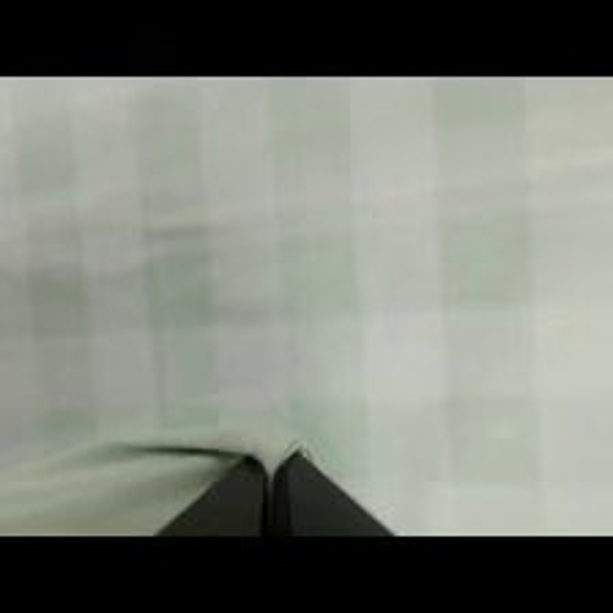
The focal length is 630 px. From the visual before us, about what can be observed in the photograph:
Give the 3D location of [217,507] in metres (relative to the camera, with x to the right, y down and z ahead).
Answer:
(-0.011, 0.038, 0.144)

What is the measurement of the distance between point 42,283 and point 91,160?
0.076 meters

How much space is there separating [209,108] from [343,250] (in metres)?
0.103

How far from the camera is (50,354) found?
0.367 m

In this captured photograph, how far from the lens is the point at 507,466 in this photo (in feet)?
0.952

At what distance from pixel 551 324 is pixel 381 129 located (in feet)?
0.393

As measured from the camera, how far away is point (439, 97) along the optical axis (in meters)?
0.290

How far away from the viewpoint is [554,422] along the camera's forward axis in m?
0.283

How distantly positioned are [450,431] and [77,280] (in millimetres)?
218

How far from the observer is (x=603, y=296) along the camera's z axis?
0.274 m

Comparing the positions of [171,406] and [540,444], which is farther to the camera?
[171,406]

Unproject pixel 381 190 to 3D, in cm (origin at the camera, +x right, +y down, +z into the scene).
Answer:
(5.6, -7.3, 30.2)

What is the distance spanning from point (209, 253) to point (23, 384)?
5.59 inches

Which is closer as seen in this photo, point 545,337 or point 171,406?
point 545,337

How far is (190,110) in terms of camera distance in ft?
1.081

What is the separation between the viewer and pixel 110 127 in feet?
1.128

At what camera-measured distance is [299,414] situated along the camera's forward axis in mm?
322

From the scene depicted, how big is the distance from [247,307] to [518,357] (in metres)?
0.134

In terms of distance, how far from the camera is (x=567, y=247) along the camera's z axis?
27.7cm

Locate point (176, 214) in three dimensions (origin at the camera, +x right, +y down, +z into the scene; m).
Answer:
(-0.048, -0.068, 0.336)
